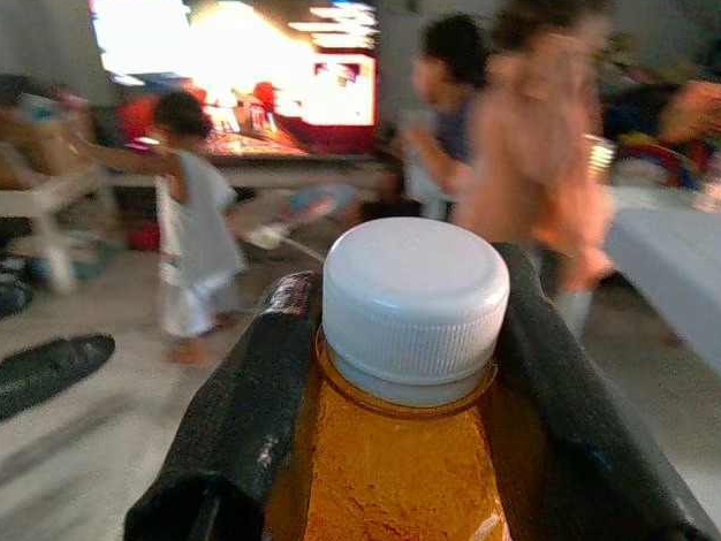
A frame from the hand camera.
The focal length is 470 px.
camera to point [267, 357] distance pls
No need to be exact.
0.06 m
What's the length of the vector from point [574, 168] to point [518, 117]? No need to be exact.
0.14 m
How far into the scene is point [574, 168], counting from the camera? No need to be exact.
0.86 m
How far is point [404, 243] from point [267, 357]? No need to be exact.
0.03 m
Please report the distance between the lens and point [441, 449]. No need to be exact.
0.07 m
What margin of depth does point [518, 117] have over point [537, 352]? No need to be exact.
0.80 m
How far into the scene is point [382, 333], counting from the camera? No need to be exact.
0.06 m
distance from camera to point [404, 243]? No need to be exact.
0.07 m
